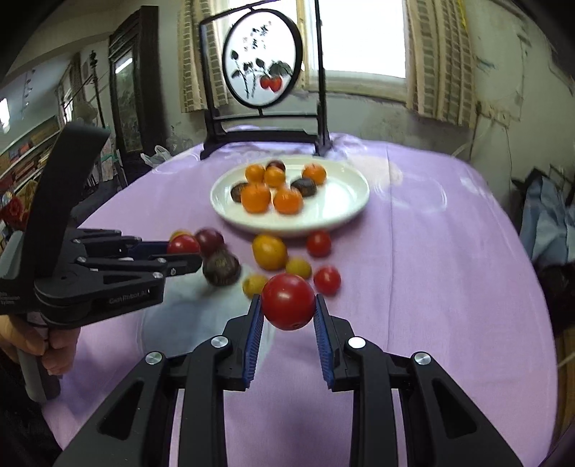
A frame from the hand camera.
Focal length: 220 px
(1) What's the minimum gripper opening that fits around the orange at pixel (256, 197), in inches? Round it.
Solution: 2 in
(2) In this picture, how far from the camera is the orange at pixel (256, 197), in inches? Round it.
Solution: 12 in
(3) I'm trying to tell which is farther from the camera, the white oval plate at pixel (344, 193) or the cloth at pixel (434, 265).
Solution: the white oval plate
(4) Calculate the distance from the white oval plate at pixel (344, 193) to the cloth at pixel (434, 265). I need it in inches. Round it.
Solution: 8 in
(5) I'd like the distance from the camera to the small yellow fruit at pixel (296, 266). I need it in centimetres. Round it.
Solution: 23 cm
